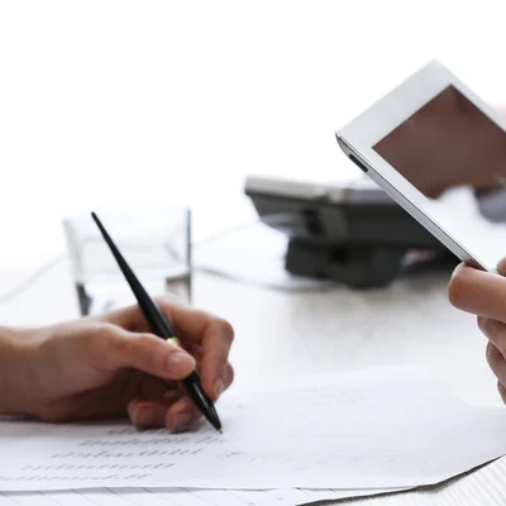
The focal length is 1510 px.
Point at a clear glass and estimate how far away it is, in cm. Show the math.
Position in the image: (139, 249)
Edges: (72, 267), (191, 243)
Apparent span = √((191 - 72)² + (267 - 243)²) = 121 px
True span ≈ 8.7 cm
Distance from the camera = focal length × true span / apparent span = 1510 × 8.7 / 121 = 108.6 cm
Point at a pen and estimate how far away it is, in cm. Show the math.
Position in the image: (161, 329)
Edges: (92, 213), (219, 430)
Apparent span = √((219 - 92)² + (430 - 213)²) = 251 px
True span ≈ 14.6 cm
Distance from the camera = focal length × true span / apparent span = 1510 × 14.6 / 251 = 87.8 cm
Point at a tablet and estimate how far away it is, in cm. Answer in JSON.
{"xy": [481, 160], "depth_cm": 95.2}
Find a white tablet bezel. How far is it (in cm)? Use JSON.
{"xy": [418, 200], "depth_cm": 78.3}
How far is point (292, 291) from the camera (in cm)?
121.9
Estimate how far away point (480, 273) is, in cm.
75.5
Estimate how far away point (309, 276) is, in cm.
126.2
